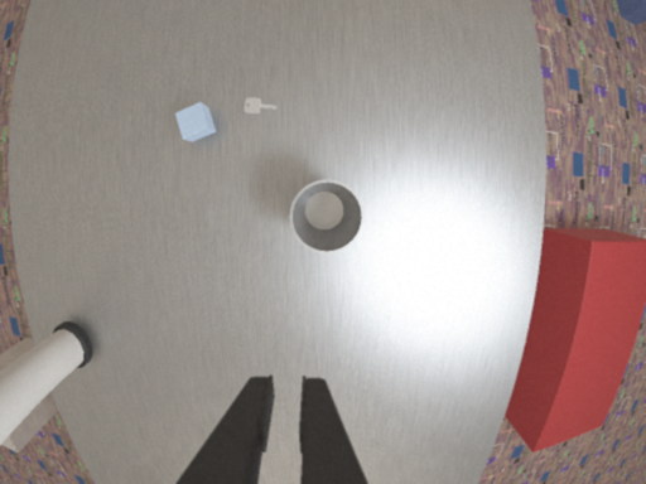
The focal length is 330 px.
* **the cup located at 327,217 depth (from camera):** 44.6 cm
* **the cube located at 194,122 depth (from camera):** 38.5 cm
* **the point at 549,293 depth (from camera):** 103.1 cm
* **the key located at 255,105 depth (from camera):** 41.7 cm
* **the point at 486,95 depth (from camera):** 42.4 cm
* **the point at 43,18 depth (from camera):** 36.2 cm
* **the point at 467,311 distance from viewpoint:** 48.4 cm
